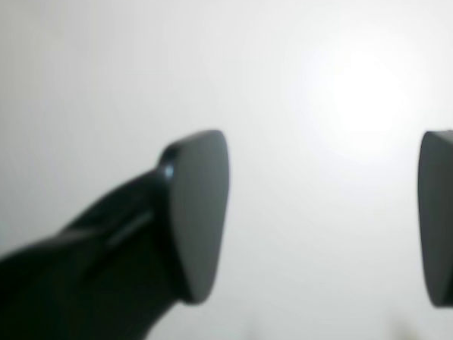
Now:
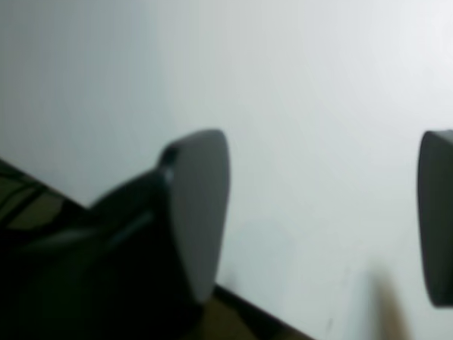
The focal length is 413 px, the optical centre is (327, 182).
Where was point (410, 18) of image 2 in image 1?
[242, 202]
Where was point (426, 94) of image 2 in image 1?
[262, 271]
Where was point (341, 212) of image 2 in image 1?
out of view
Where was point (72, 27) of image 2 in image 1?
out of view
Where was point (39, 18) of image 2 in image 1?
out of view
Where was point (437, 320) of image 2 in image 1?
out of view
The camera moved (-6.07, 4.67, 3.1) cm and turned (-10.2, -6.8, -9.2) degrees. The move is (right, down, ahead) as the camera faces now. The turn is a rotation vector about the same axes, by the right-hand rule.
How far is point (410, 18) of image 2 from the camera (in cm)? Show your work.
Same point in image 1: (242, 202)
Lens distortion: small
With the camera's turn undone = (242, 202) rotated by (10.2, 6.8, 9.2) degrees = (295, 119)
Disparity in x = 295 − 410 = -115 px
Pixels from centre = 295 − 327 = -32 px
Depth = (focal length × move right − pixels from centre × move ahead) / disparity = (413 × (-6.07) − (-32) × 3.1) / (-115) = (-2506.91 − (-99.2)) / (-115) = -2407.71 / (-115) = 20.9 cm
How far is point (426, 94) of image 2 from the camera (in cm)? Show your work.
Same point in image 1: (262, 271)
Lens distortion: small
With the camera's turn undone = (262, 271) rotated by (10.2, 6.8, 9.2) degrees = (305, 189)
Disparity in x = 305 − 426 = -121 px
Pixels from centre = 305 − 327 = -22 px
Depth = (focal length × move right − pixels from centre × move ahead) / disparity = (413 × (-6.07) − (-22) × 3.1) / (-121) = (-2506.91 − (-68.2)) / (-121) = -2438.71 / (-121) = 20.2 cm
